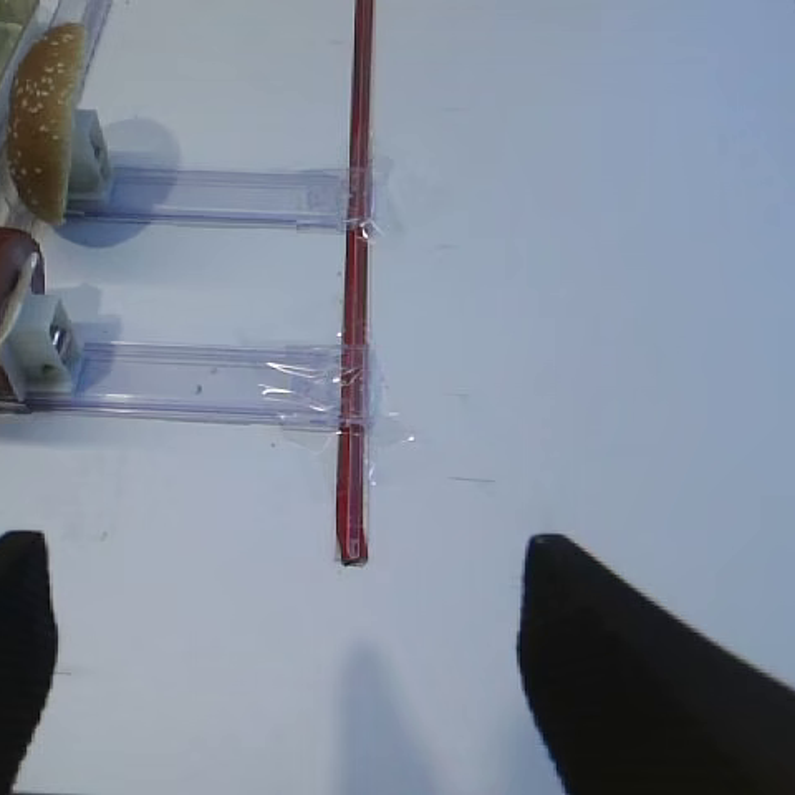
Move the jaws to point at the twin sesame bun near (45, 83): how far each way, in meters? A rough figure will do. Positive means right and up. (-0.10, 0.06)
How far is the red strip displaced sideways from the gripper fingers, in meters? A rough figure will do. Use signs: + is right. 0.03
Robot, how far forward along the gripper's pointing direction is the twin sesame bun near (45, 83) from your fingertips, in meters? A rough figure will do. 0.25
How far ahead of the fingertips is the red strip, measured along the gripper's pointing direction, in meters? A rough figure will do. 0.17
